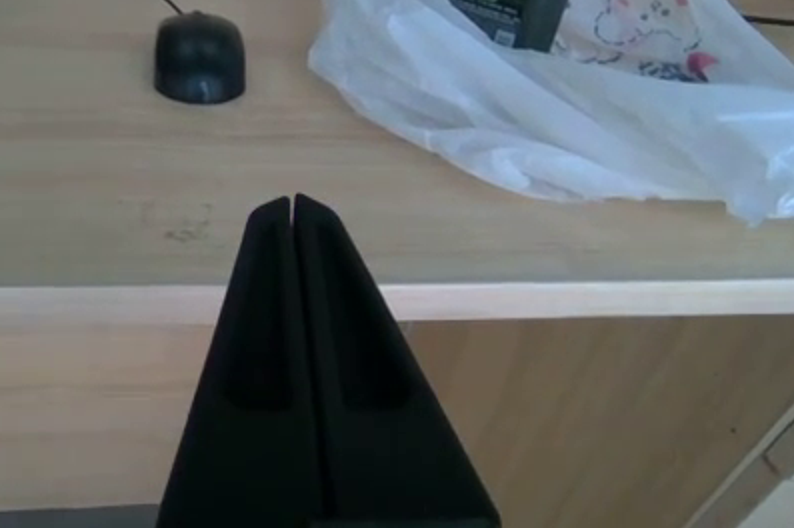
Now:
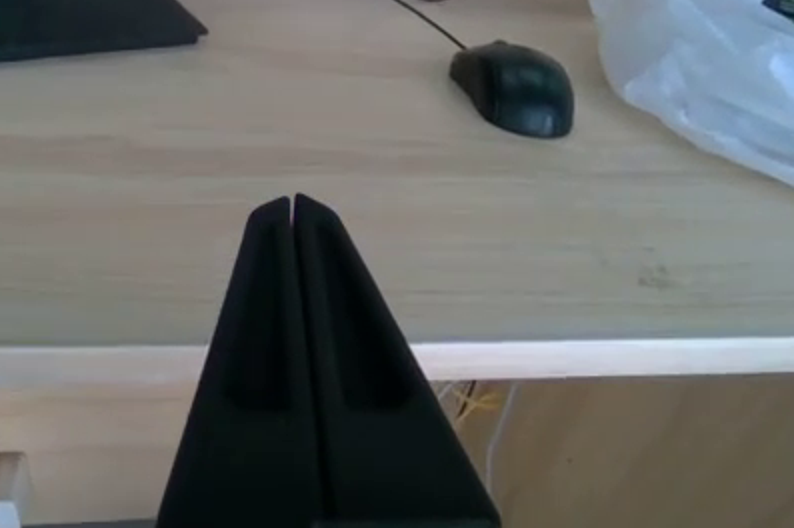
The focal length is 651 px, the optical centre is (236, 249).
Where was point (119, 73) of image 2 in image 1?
out of view
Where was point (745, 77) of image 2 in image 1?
[378, 38]
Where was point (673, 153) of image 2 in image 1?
[334, 116]
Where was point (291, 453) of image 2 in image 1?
on the gripper
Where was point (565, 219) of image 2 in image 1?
[152, 176]
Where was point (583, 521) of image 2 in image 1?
hidden
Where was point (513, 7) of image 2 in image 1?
out of view
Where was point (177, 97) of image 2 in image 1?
out of view
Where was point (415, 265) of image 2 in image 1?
out of view
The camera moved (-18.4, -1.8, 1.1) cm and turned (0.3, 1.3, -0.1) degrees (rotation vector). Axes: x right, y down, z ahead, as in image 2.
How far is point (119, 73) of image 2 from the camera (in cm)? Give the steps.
Same point in image 1: out of view, so can't triangulate
Estimated depth ~ 34.3 cm
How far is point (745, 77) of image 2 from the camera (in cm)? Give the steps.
Same point in image 1: (378, 38)
Lens distortion: too large to triangulate
Estimated depth ~ 30.7 cm
